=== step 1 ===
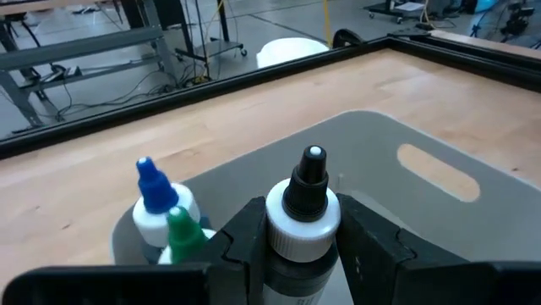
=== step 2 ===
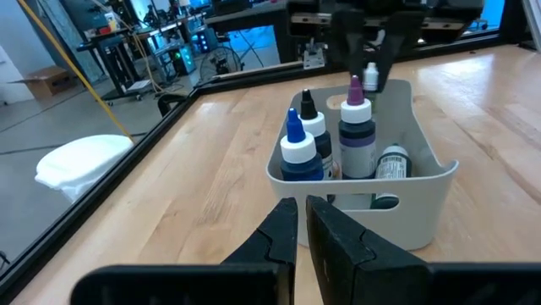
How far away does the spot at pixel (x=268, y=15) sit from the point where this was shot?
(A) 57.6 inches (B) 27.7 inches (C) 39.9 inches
(C) 39.9 inches
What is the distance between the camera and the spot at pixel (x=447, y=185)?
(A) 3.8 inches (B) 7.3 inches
(B) 7.3 inches
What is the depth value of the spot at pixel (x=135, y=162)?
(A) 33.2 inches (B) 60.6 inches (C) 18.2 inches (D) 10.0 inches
(C) 18.2 inches
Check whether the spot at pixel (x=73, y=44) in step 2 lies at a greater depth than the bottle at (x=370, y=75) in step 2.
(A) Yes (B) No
(A) Yes
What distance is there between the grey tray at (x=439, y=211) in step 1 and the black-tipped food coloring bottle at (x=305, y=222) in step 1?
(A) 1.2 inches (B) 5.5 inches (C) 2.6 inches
(B) 5.5 inches
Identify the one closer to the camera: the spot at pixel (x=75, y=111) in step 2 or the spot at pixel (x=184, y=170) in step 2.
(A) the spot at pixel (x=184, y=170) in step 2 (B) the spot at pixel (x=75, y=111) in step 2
(A) the spot at pixel (x=184, y=170) in step 2
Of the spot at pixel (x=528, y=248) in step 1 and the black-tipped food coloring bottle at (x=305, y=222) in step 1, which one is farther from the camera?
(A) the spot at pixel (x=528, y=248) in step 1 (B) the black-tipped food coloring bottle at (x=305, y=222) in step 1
(A) the spot at pixel (x=528, y=248) in step 1
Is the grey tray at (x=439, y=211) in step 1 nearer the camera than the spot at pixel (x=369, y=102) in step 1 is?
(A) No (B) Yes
(B) Yes
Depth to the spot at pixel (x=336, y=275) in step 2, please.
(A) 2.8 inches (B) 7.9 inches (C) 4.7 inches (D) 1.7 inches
(A) 2.8 inches
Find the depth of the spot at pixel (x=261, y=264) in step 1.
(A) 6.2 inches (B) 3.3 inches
(B) 3.3 inches
